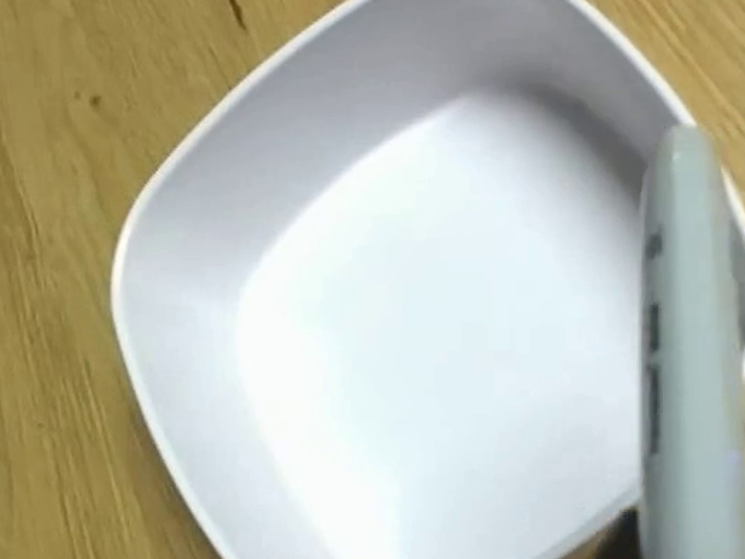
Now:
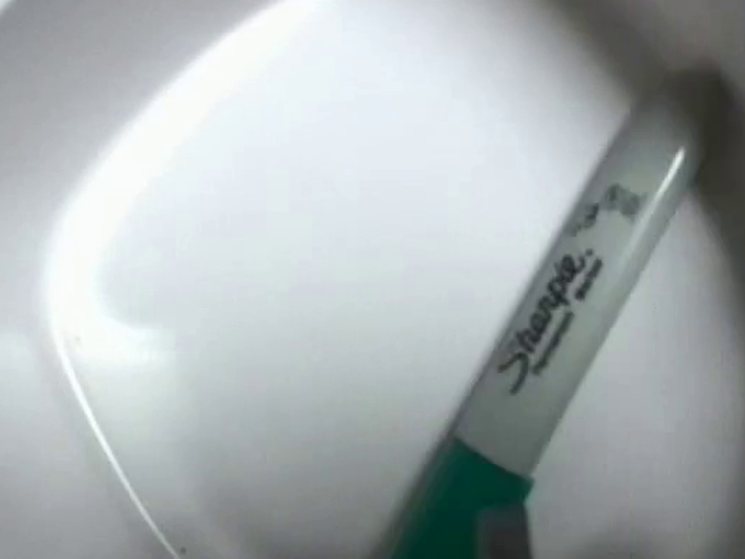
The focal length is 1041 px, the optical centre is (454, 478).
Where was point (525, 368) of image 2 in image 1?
moved
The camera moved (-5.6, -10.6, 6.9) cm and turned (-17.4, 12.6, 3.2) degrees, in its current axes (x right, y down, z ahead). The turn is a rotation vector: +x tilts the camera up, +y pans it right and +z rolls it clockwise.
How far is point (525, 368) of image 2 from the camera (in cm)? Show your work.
Same point in image 1: it moved, so can't triangulate
Depth ≈ 22.4 cm
